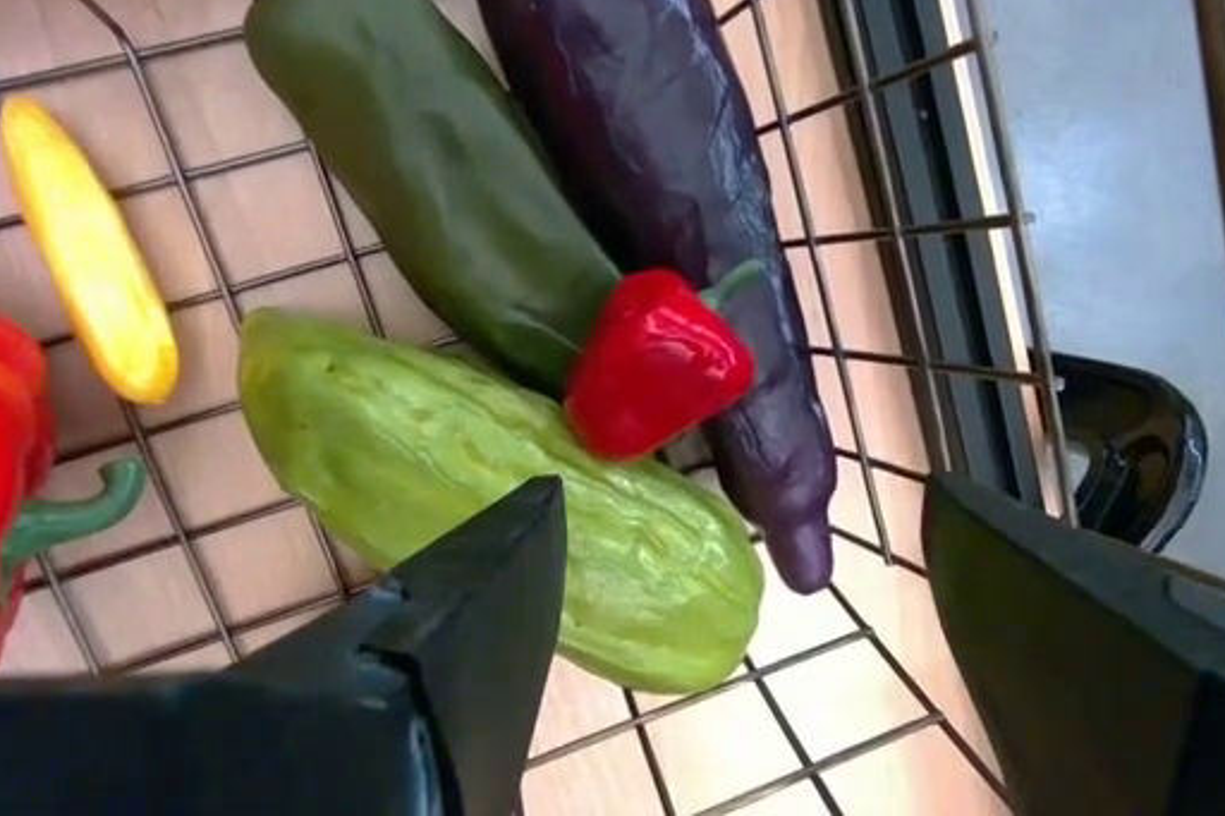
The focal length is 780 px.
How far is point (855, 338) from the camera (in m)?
0.21
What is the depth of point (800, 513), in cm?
18.2
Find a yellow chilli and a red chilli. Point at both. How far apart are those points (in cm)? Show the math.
Yellow chilli: pixel (87, 247), depth: about 15.6 cm
Red chilli: pixel (651, 364), depth: about 14.1 cm
Offset across the image: about 11.7 cm
Depth offset = 15.6 - 14.1 = 1.5 cm
Total distance = sqrt(offset across the image^2 + depth offset^2) = sqrt(11.7^2 + 1.5^2) = 11.8 cm
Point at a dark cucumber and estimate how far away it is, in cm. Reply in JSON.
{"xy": [417, 168], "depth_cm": 14.9}
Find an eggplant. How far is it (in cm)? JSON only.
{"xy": [661, 206], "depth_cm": 15.7}
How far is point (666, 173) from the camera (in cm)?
15.5
